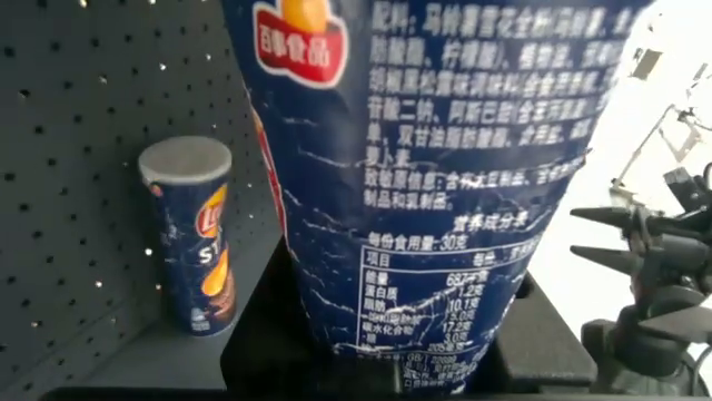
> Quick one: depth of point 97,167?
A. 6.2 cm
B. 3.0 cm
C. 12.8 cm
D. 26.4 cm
D.
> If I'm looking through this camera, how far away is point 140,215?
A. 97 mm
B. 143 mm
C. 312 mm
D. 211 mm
C.
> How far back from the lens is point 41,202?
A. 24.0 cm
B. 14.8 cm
A.
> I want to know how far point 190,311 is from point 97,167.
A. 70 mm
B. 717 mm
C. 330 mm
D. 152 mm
D.
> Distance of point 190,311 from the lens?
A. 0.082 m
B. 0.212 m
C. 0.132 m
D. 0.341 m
D.
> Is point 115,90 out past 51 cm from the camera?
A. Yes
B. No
B.
